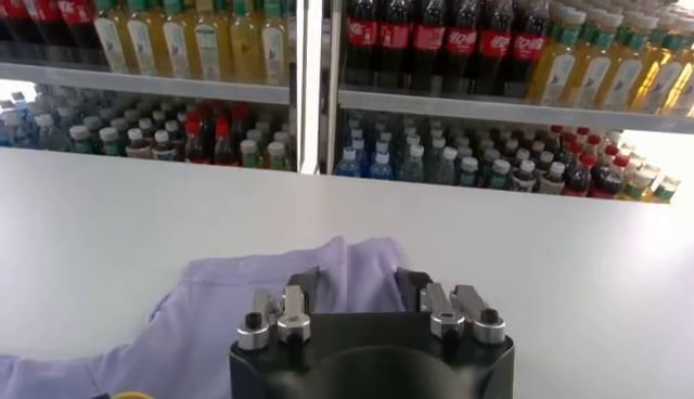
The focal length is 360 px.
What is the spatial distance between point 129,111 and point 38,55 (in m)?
0.195

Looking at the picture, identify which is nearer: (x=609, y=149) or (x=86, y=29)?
(x=86, y=29)

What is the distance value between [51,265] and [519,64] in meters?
0.862

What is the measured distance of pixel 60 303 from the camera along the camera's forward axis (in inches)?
10.95

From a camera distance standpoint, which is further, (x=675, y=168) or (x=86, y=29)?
(x=675, y=168)

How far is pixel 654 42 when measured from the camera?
0.741 metres

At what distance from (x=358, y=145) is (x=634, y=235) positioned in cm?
60.6

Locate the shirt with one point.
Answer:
[326,277]

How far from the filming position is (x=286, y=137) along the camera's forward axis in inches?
34.11

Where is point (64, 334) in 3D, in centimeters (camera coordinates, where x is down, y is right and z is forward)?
(9.7, -20.9, 25.8)

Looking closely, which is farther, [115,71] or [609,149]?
[609,149]

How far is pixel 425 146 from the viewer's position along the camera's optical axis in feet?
3.023

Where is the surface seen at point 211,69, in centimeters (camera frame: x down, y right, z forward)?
(-29.2, -30.9, 78.7)

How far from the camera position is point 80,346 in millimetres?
251

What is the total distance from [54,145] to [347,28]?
2.633ft

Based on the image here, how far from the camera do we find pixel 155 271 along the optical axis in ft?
1.007

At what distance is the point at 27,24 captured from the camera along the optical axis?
0.782 meters

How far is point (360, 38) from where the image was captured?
74.8 cm
